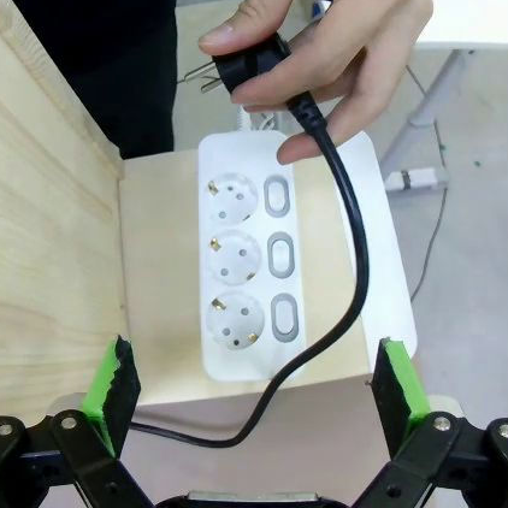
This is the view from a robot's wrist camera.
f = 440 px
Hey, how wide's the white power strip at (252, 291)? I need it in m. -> 0.067 metres
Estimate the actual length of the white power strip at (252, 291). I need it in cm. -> 17.0 centimetres
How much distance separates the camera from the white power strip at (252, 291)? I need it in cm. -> 28.2 centimetres
